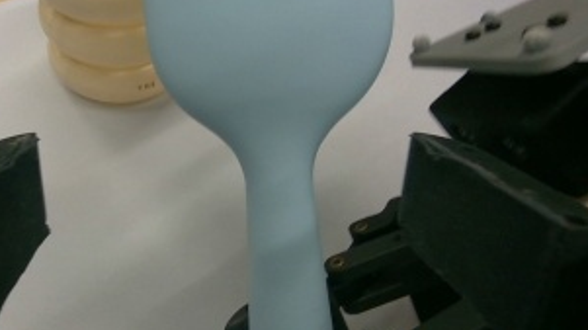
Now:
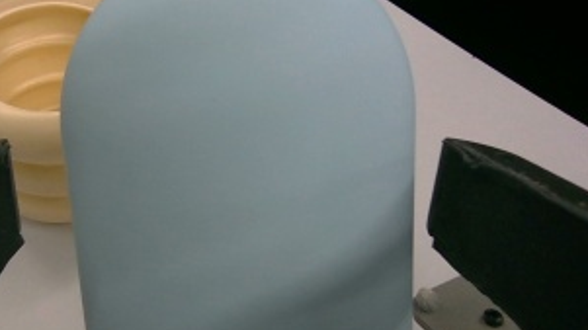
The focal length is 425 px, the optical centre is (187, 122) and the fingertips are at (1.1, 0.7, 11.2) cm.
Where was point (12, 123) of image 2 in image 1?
out of view
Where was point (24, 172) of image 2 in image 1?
[93, 38]
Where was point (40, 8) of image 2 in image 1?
out of view
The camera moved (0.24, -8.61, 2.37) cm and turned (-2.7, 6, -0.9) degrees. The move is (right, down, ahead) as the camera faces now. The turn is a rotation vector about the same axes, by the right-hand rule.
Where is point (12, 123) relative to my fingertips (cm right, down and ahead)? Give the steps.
In image 1: out of view, so can't triangulate
Depth by eye ≈ 18.9 cm
Right of the camera = (x − centre x) × depth ÷ focal length = (12 − 187) × 18.9 ÷ 425 = -7.8 cm
Down from the camera = (y − centre y) × depth ÷ focal length = (123 − 122) × 18.9 ÷ 425 = 0.0 cm
Offset = (right, down, depth) − fingertips = (-7.8, 0.0, 18.9) − (1.1, 0.7, 11.2) = (-8.9, -0.7, 7.7) cm
If I closed now, would that point be between the fingertips? no
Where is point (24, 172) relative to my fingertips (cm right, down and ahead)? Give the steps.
In image 1: (93, 38)
Lens distortion: small
Corrected for the turn = (93, 38) rotated by (2.7, -6, 0.9) degrees = (45, 12)
Disparity in y = 12 − 172 = -160 px
Pixels from centre = 12 − 122 = -110 px
Depth = (focal length × move down − pixels from centre × move ahead) ÷ disparity = (425 × (-8.61) − (-110) × 2.37) ÷ (-160) = (-3659.25 − (-260.7)) ÷ (-160) = -3398.55 ÷ (-160) = 21.2 cm
Right of the camera = (x − centre x) × depth ÷ focal length = (24 − 187) × 21.2 ÷ 425 = -8.1 cm
Down from the camera = (y − centre y) × depth ÷ focal length = (172 − 122) × 21.2 ÷ 425 = 2.5 cm
Offset = (right, down, depth) − fingertips = (-8.1, 2.5, 21.2) − (1.1, 0.7, 11.2) = (-9.2, 1.8, 10.0) cm
If I closed now, would that point be between the fingertips? no
